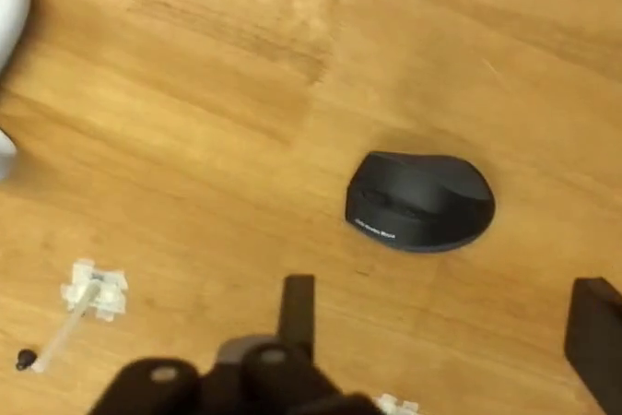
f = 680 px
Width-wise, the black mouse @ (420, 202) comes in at 0.066 m.
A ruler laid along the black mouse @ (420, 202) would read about 0.103 m.
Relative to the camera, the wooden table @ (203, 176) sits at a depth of 0.480 m.
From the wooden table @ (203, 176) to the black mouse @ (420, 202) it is 0.154 m.
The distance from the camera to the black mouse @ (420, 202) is 0.446 m.
